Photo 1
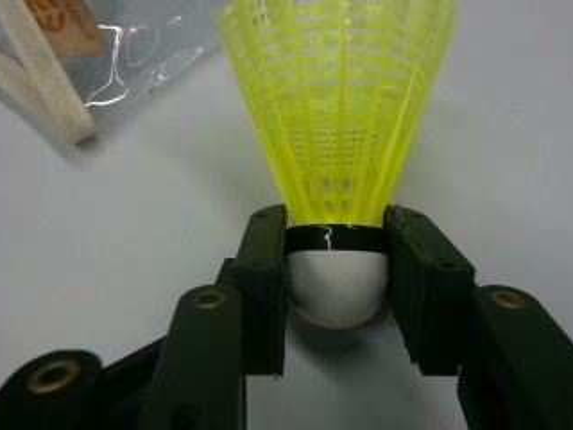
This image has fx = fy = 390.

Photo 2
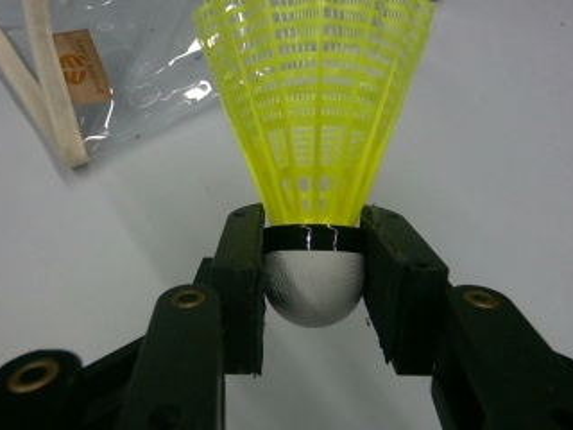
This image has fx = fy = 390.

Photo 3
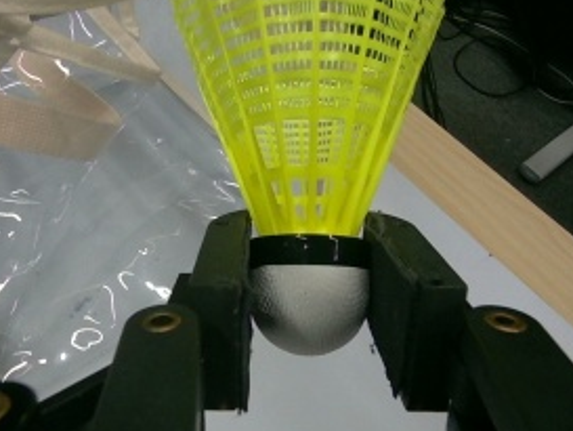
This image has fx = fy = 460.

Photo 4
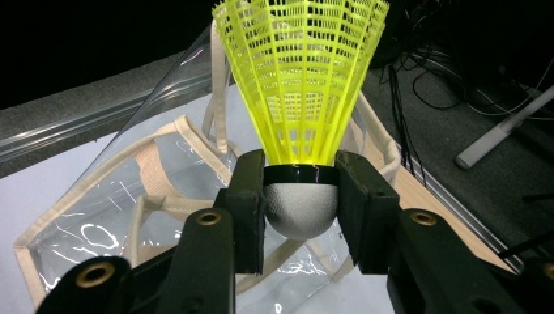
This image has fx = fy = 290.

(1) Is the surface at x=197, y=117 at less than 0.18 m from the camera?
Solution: no
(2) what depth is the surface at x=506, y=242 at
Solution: 1.027 m
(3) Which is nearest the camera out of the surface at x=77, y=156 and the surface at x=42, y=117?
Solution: the surface at x=77, y=156
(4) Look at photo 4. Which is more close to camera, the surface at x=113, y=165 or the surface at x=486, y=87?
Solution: the surface at x=113, y=165
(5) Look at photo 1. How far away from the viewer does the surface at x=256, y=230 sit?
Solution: 0.084 m
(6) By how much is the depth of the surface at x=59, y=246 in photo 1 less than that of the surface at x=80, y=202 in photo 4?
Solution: 0.139 m
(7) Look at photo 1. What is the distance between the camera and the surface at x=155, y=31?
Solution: 0.165 m
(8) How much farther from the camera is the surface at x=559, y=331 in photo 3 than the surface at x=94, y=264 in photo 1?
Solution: 0.199 m
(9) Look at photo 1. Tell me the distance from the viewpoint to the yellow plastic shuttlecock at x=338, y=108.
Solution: 0.077 m
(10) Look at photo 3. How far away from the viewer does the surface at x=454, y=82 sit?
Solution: 1.456 m
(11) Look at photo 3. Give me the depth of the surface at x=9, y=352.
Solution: 0.252 m
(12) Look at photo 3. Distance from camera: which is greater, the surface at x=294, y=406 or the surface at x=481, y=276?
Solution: the surface at x=481, y=276
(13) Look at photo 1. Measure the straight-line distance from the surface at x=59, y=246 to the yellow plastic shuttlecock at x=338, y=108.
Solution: 0.099 m
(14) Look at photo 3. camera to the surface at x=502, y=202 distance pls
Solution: 0.405 m
